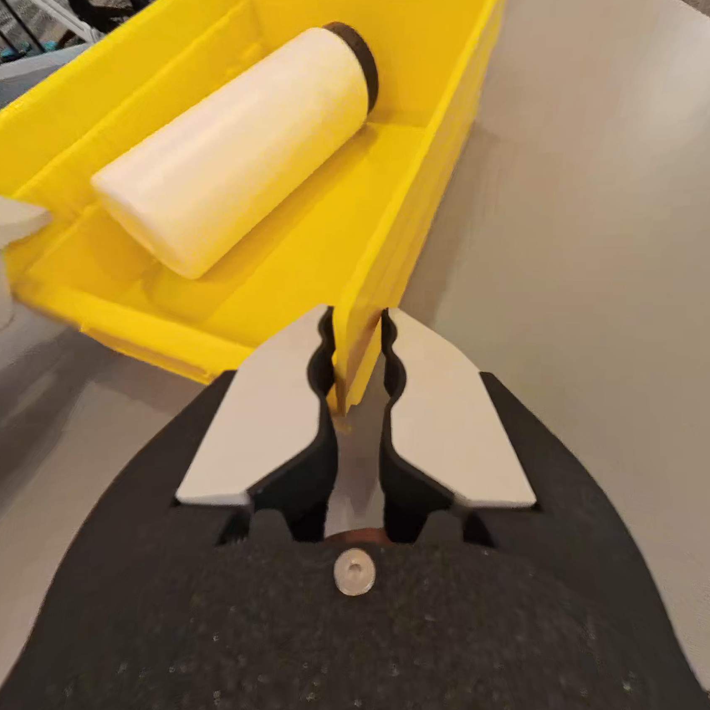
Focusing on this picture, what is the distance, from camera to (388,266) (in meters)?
0.130

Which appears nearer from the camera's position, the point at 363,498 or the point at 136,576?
the point at 136,576

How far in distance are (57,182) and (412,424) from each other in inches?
9.33

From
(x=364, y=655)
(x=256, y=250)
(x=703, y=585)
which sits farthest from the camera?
(x=256, y=250)

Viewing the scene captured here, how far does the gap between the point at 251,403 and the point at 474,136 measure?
0.283 m

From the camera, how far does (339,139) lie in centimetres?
23.5

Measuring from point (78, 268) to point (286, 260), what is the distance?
125mm

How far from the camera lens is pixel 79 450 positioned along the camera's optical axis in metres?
0.193

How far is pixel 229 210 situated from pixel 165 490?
0.580ft

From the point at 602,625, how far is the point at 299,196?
26.7 cm

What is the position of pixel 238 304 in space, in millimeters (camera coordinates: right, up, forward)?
(-75, 33, 216)

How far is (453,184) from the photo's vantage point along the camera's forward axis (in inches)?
9.43

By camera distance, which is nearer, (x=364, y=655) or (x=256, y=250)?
(x=364, y=655)

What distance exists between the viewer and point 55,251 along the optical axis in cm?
19.4

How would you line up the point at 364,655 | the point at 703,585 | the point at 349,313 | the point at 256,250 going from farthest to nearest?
the point at 256,250
the point at 703,585
the point at 349,313
the point at 364,655

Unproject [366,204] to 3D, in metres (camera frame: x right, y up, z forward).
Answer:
(0.008, 0.109, 0.236)

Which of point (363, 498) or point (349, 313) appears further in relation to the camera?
point (363, 498)

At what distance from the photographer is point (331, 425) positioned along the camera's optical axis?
0.079 m

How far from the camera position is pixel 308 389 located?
0.087 metres

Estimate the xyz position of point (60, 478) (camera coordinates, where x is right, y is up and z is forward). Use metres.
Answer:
(-0.160, -0.066, 0.188)

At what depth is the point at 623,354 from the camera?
0.553 feet

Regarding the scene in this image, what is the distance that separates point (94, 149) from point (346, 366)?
0.211 meters

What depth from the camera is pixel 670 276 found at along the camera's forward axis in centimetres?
18.2
